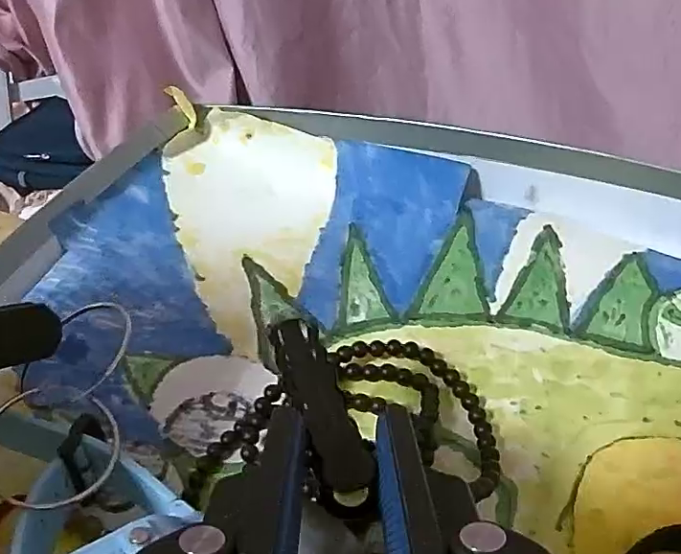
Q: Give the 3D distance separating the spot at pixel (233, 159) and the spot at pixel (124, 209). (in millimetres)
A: 62 mm
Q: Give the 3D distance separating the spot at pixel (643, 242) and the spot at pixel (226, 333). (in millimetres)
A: 174 mm
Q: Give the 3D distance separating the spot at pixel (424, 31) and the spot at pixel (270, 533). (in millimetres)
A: 709 mm
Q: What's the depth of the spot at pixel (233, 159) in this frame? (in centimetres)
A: 29.9 cm
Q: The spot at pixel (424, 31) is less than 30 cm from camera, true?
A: no
